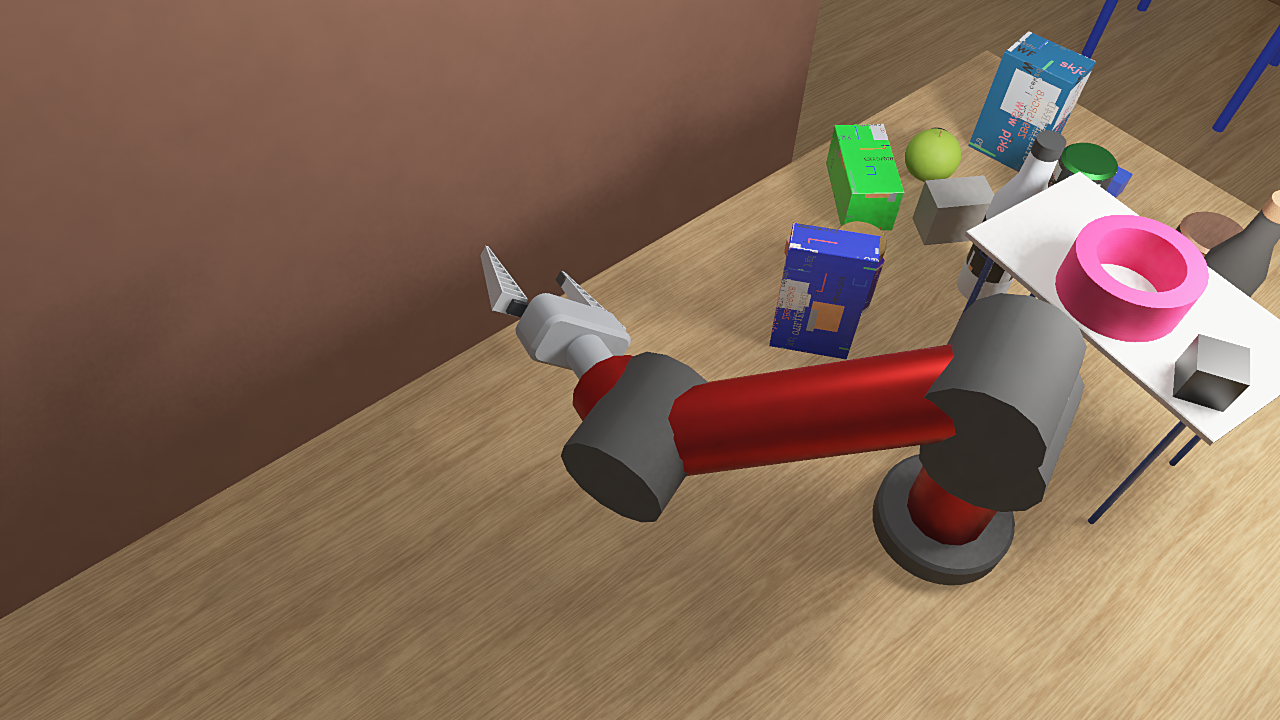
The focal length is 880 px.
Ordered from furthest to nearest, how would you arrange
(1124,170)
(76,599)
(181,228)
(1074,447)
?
(1124,170), (181,228), (1074,447), (76,599)

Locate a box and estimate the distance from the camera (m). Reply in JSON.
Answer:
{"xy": [864, 175], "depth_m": 1.119}

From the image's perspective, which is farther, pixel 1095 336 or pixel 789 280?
pixel 789 280

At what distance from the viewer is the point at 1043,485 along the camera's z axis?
69.1 cm

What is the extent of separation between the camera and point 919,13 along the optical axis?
2.575 metres

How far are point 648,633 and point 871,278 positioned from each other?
423 millimetres

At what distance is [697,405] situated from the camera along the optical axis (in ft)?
2.424

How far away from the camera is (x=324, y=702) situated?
2.639ft

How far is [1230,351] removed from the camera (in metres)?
0.723

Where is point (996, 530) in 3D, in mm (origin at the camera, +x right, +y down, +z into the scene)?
(350, 168, 868)

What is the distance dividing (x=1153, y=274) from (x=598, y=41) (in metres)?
0.858

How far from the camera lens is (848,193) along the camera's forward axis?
43.95 inches

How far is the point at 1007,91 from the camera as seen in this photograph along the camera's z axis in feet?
3.804

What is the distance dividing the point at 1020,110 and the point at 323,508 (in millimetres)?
992

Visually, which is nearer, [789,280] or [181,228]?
[789,280]

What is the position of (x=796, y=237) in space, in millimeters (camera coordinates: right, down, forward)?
(162, -127, 915)

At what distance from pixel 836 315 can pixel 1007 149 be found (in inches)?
17.47

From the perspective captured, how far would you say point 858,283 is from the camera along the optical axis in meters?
0.927
